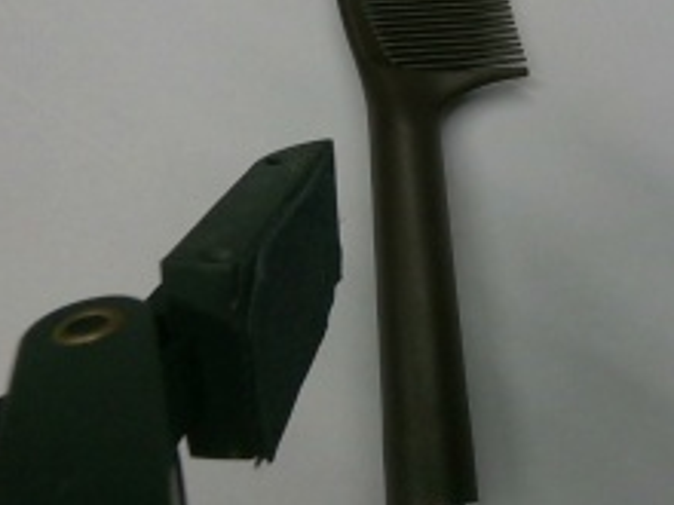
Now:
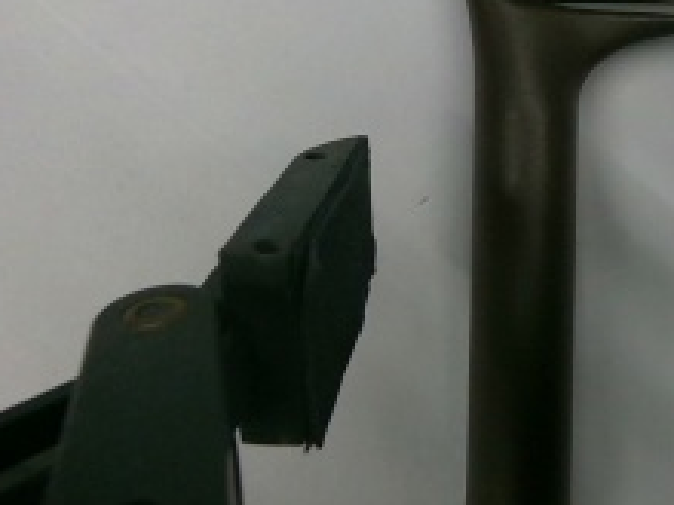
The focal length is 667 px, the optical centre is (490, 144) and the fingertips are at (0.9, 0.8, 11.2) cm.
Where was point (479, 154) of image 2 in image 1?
[375, 185]
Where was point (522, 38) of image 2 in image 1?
[395, 88]
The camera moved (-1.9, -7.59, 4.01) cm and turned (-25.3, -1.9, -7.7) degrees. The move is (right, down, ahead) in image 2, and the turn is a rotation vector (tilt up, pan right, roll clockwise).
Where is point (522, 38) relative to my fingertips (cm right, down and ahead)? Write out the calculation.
Same point in image 1: (395, 88)
Lens distortion: small
Corrected for the turn = (395, 88) rotated by (25.3, 1.9, 7.7) degrees = (436, -254)
Parallax in y = -254 - 38 = -292 px
Pixels from centre = -254 - 144 = -398 px
Depth = (focal length · move down - pixels from centre · move ahead) / parallax = (667 · (-7.59) - (-398) · 4.01) / (-292) = (-5062.53 - (-1595.98)) / (-292) = -3466.55 / (-292) = 11.9 cm
Right of the camera = (x - centre x) · depth / focal length = (522 - 490) · 11.9 / 667 = 0.6 cm
Down from the camera = (y - centre y) · depth / focal length = (38 - 144) · 11.9 / 667 = -1.9 cm
From the fingertips = (right, down, depth) - fingertips = (0.6, -1.9, 11.9) - (0.9, 0.8, 11.2) = (-0.3, -2.7, 0.7) cm
Is that point where the fingertips would close? no
